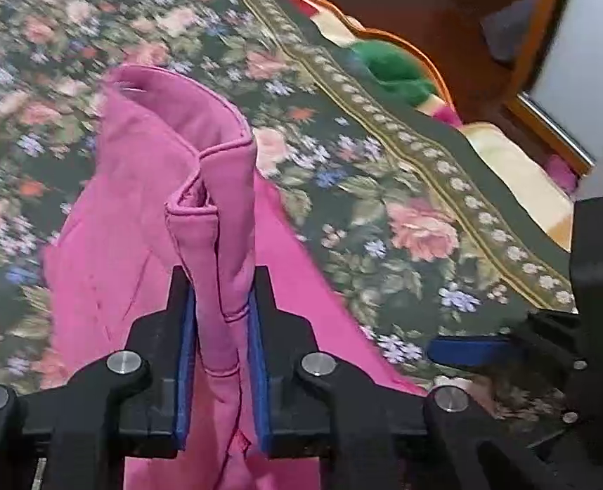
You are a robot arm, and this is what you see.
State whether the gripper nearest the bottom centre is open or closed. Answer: Closed on some fabric
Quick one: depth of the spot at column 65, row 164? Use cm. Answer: Looks like 33.2cm.
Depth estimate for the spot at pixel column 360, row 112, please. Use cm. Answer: Around 41.1cm.
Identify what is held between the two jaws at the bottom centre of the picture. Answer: It is a piece of pink fabric with stitched seams, probably a garment.
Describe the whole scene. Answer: A black gripper with blue pads is pinching a piece of pink fabric, which bunches up between its jaws. Beneath it is a dark green floral cloth with a decorative border, and part of another black device with a blue pad shows at the right. A multicoloured fabric and a brown floor are visible at the top right.
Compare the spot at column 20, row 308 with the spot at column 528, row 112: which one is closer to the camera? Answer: Pretty sure it's the spot at column 20, row 308.
